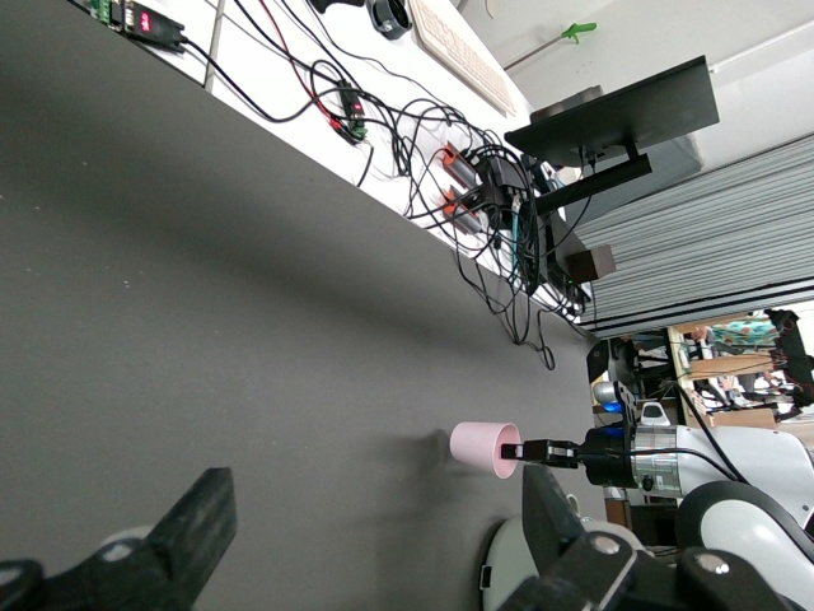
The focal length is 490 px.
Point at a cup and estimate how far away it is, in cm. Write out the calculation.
Pixel: (476, 442)
Edges: (485, 423), (485, 470)
Apparent size = 470 - 423 = 47 px
Real size ≈ 6.4 cm
Distance from the camera = focal length · real size / apparent size = 490 · 6.4 / 47 = 66.7 cm
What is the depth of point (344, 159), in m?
0.727
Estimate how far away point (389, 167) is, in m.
0.818
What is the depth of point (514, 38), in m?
2.423
